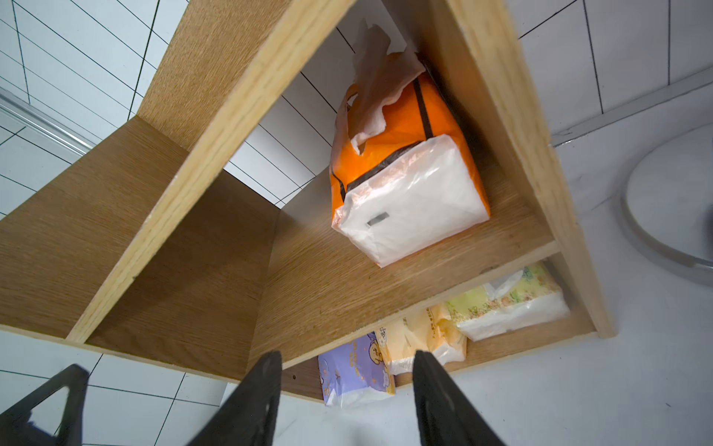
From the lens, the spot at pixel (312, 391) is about 32.9 centimeters away.
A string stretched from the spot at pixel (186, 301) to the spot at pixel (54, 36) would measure 48.4 centimeters.
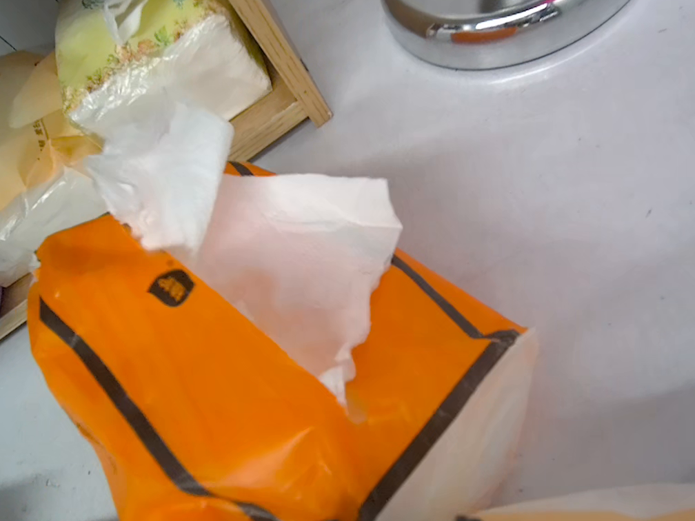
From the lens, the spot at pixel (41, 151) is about 25.3 centimeters away.
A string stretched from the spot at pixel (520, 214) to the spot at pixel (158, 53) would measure 17.7 centimeters.
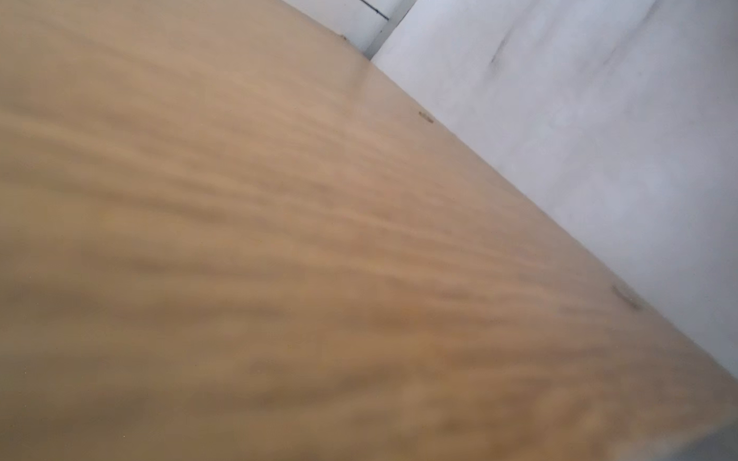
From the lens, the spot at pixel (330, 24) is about 23.3 centimeters away.
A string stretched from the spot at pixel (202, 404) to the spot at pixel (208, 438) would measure 0.2 centimeters.
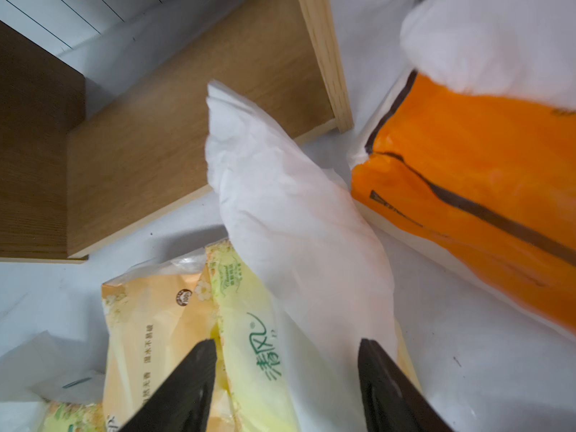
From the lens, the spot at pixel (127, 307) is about 16.2 centimeters away.
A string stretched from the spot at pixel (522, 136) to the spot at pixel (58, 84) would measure 46.2 centimeters.
